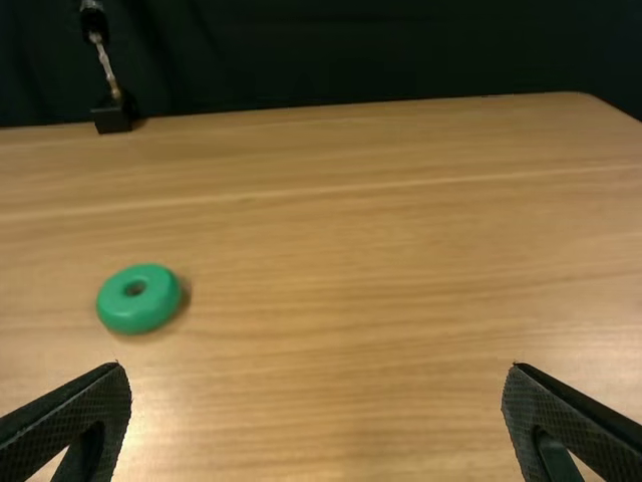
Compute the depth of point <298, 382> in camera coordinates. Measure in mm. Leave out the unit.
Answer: 240
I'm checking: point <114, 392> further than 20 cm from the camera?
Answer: No.
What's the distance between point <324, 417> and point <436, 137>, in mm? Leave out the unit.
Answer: 386
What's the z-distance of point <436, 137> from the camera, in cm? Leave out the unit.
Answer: 49.1
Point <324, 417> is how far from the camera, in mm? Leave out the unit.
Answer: 222
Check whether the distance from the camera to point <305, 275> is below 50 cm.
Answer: Yes.
